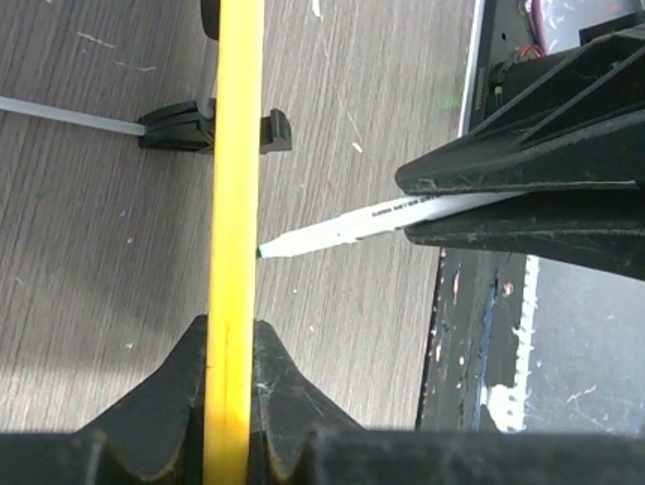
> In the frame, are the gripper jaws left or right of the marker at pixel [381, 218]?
left
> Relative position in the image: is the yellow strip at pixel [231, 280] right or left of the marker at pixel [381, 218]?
left
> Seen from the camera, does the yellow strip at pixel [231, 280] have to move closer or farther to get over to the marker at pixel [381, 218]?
farther
